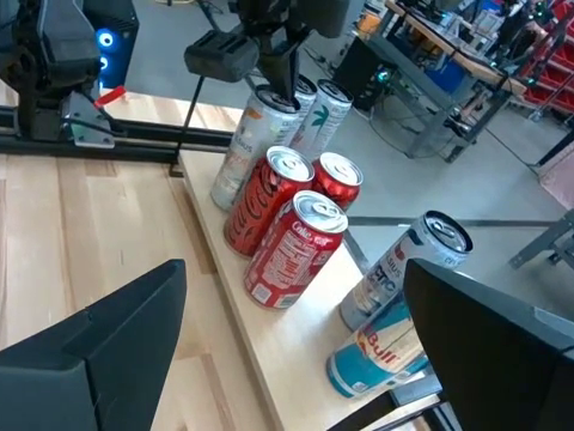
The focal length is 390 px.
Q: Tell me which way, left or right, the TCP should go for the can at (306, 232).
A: Right
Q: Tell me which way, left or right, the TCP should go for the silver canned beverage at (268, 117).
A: Left
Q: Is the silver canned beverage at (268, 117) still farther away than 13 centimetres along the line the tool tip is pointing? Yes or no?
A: Yes
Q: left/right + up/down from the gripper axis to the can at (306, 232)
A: Right by 2.4 centimetres / down by 8.4 centimetres
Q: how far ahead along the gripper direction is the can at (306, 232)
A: 22.1 centimetres
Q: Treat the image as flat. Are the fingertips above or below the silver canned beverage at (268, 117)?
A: Below
